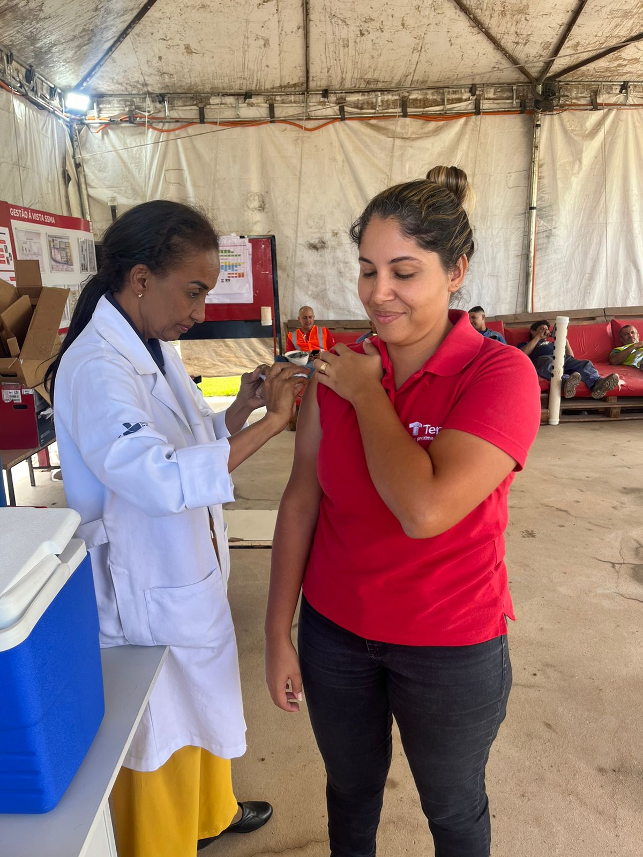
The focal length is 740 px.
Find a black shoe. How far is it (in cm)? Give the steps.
Location: (245, 822)
Edges: (196, 848), (270, 805)
Size in pixels = sqrt((270 - 196)^2 + (848 - 805)^2) = 86 px
Real size ≈ 21.1 cm
Distance from the camera = focal length * real size / size in pixels = 740 * 21.1 / 86 = 181.6 cm
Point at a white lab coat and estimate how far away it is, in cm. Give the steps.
Location: (154, 527)
Edges: (102, 298), (201, 746)
Size in pixels = sqrt((201 - 102)^2 + (746 - 298)^2) = 459 px
Real size ≈ 87.7 cm
Distance from the camera = focal length * real size / size in pixels = 740 * 87.7 / 459 = 141.4 cm
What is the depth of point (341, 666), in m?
1.31
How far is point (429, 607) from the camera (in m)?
1.22
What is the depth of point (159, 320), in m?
1.50
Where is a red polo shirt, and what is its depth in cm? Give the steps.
Location: (375, 538)
Edges: (381, 640), (465, 314)
Size in pixels = sqrt((465 - 381)^2 + (640 - 314)^2) = 337 px
Real size ≈ 56.3 cm
Distance from the camera = focal length * real size / size in pixels = 740 * 56.3 / 337 = 123.6 cm
